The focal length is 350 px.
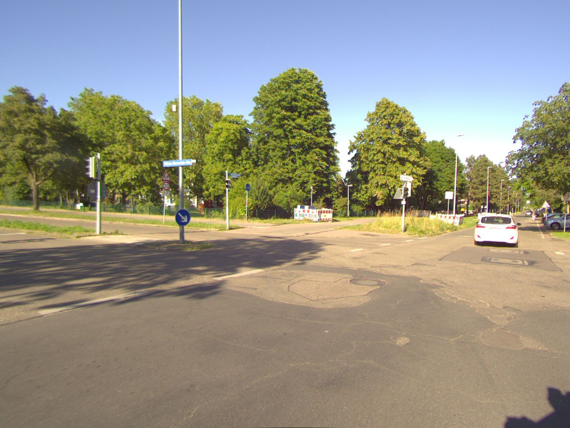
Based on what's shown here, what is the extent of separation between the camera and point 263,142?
42.7 m

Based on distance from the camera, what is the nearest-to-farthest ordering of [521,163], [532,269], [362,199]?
[532,269] < [521,163] < [362,199]

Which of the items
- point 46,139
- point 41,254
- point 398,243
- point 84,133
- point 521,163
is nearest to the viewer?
point 41,254

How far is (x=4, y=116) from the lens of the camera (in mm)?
32839

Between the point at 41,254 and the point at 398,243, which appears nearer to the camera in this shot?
the point at 41,254

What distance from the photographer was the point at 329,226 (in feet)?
74.4

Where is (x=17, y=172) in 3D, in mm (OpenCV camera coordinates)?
(-31165, -4614, 42047)

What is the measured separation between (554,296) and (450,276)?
1895mm

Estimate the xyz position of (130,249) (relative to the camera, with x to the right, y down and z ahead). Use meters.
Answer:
(-4.39, 0.98, 10.17)

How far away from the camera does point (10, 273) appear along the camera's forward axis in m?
6.76

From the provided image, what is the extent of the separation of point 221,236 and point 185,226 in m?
6.09

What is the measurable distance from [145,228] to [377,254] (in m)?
12.1

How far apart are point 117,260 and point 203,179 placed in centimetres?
3459

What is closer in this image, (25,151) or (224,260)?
(224,260)

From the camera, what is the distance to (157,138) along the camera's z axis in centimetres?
3708

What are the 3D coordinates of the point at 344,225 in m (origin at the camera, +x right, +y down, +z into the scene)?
(3.98, 0.76, 23.16)

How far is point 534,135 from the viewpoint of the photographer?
23.5 m

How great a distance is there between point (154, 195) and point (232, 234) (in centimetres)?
2548

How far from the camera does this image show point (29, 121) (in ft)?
106

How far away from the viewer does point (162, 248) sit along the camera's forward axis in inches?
421

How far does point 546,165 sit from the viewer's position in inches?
859

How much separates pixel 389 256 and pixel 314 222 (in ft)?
48.1

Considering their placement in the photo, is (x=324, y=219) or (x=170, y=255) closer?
(x=170, y=255)
